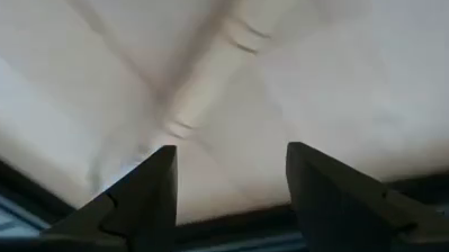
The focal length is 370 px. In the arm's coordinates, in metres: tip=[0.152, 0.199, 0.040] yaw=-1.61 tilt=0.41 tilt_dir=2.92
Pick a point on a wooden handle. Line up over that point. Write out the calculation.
Wooden handle: at (225, 44)
Going straight down, the gripper lands at: (230, 41)
Error right in the picture ≈ -0.002 m
Error up in the picture ≈ -0.002 m
Picture right, in the arm's axes = (cos(yaw), sin(yaw)) = (cos(-1.61), sin(-1.61)) = (-0.039, -0.999)
Picture up, in the arm's axes = (-sin(yaw), cos(yaw)) = (0.999, -0.039)
Move = error right * picture right + error up * picture up = -0.002 * (-0.039, -0.999) + (-0.002) * (0.999, -0.039) = (-0.002, 0.002) m
New position = tip + move = (0.152, 0.199) + (-0.002, 0.002) = (0.150, 0.201) m
Distance to move = sqrt((-0.002)^2 + 0.002^2) = 0.003 m
Lined up before moving (within 0.02 m)? 0.003 < 0.02, so yes
